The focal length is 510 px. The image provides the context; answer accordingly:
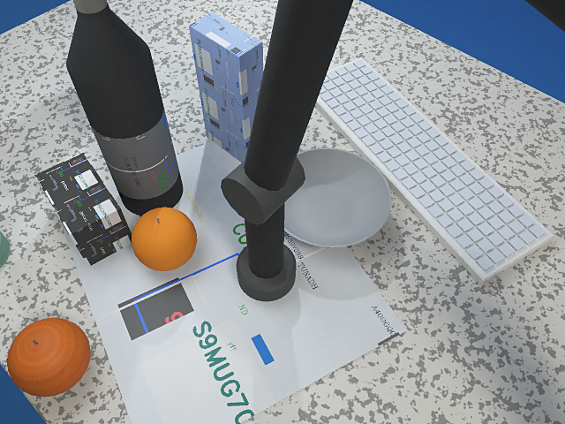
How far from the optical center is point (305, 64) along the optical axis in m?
0.325

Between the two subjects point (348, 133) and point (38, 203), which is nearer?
point (38, 203)

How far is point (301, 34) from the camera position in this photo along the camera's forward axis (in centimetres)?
30.4

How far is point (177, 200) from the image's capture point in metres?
0.721

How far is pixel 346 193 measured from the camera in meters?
0.730

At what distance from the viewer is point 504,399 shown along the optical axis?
572mm

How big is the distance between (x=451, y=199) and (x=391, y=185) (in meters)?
0.085

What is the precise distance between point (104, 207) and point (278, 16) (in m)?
0.395

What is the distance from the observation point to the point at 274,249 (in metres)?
0.565

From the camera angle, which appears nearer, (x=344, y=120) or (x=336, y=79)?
(x=344, y=120)

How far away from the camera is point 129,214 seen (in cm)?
71.1

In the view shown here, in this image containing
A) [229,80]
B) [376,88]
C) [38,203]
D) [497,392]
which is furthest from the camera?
[376,88]

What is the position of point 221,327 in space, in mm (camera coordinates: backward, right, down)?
(-617, -74, 139)

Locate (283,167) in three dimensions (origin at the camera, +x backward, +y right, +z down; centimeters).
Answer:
(-43.8, 0.1, -3.8)

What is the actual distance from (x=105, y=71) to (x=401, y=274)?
0.426m

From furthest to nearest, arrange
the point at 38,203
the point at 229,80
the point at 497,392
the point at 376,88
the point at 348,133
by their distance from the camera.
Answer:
1. the point at 376,88
2. the point at 348,133
3. the point at 38,203
4. the point at 229,80
5. the point at 497,392

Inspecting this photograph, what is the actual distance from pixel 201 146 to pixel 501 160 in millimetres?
458

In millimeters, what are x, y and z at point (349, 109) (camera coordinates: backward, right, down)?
(-814, 106, -163)

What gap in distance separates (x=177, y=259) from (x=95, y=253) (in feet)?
0.379

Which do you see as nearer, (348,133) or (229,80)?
(229,80)

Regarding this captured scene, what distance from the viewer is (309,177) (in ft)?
2.420

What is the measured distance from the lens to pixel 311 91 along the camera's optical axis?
0.352 m

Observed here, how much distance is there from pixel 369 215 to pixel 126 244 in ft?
1.074
